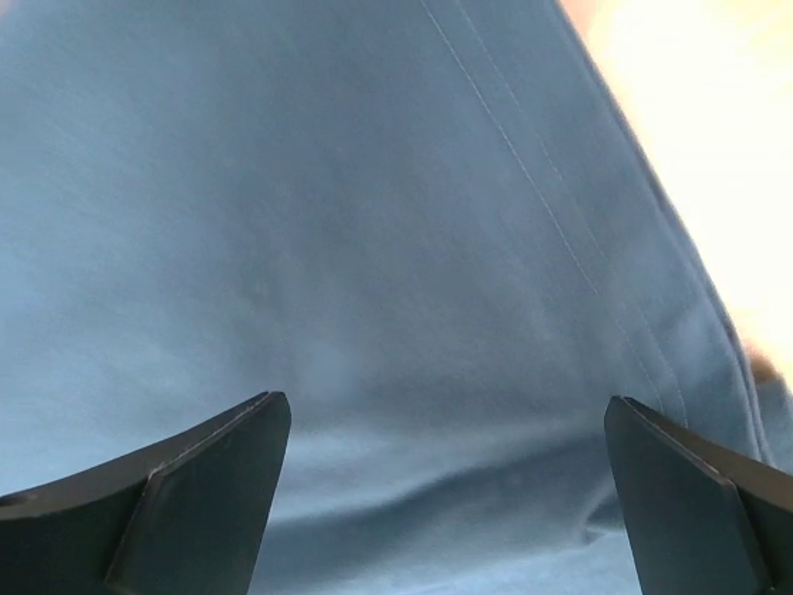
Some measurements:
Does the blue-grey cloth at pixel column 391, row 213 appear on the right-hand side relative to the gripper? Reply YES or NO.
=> NO
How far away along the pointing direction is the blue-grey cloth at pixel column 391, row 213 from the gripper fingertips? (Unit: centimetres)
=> Approximately 3 centimetres.
